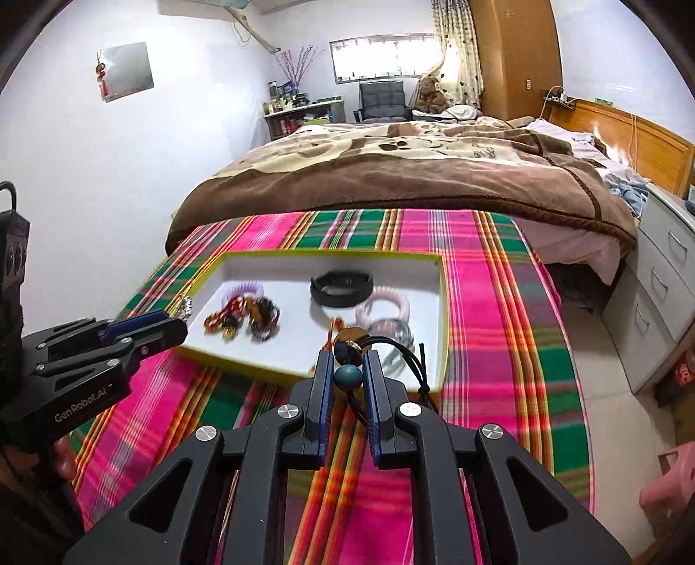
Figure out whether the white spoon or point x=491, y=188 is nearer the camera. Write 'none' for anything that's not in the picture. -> none
What's the depth of point x=347, y=111 in this frame? -> ~2439 millimetres
Camera-to-point x=425, y=112 range? -> ~2075 millimetres
Give me the range from the camera to the teal bead. Write 'none' for anything that's not in the picture. -> ~109 millimetres
